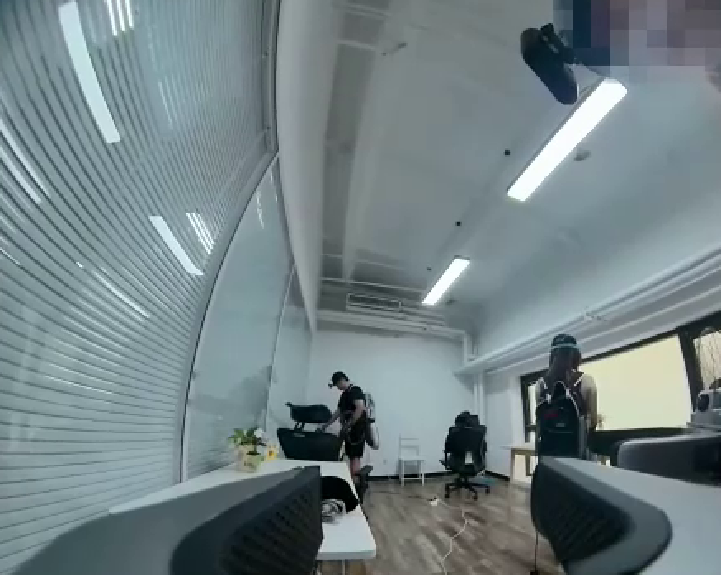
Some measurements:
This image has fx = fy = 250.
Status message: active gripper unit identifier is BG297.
What is the distance between the camera and the surface at (565,221), in feet?
=> 7.4 ft
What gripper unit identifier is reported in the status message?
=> BG297
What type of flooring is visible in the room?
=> Wood-look plank flooring.
Find the distance between the surface at (588,299) and the camera. Use feet.
=> 6.6 ft
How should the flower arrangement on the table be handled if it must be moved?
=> Hold it gently by its base, keeping it upright.
Do you think the surface at (494,305) or the bag located at (339,490) is closer to the camera?
=> the bag located at (339,490)
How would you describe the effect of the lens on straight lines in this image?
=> Wide-angle distortion; lines appear curved.
I'm wondering how far the bag located at (339,490) is from the surface at (565,221). Use feet.
=> 10.7 ft
